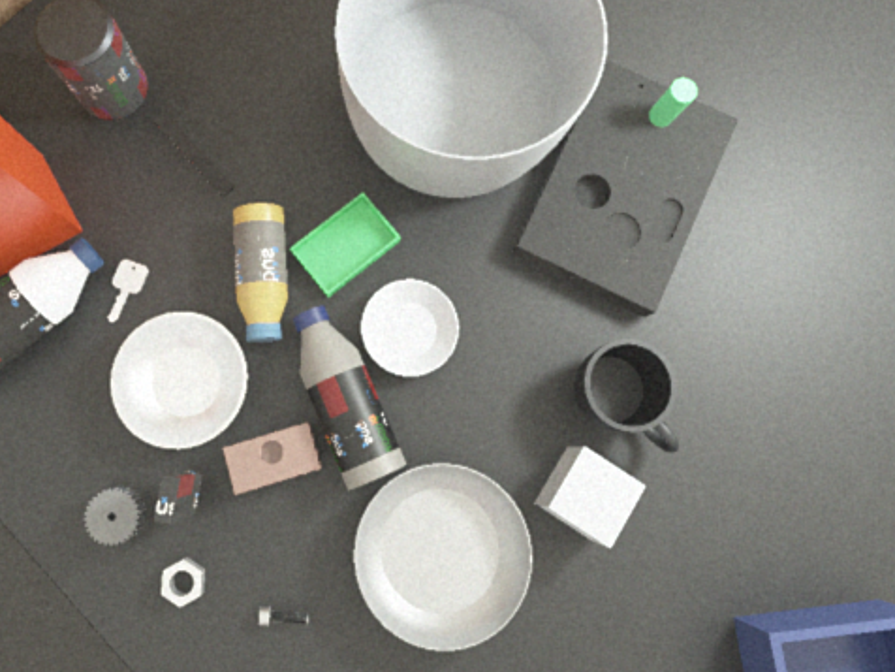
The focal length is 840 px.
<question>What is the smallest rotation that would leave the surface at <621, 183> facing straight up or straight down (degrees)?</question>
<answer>1 degree</answer>
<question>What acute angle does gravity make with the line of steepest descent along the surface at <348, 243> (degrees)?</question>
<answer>90 degrees</answer>
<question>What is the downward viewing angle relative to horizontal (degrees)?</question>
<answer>81 degrees</answer>
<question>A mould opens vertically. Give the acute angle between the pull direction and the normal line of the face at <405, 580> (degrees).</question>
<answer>0 degrees</answer>
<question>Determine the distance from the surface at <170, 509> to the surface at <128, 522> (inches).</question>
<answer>3.6 in</answer>
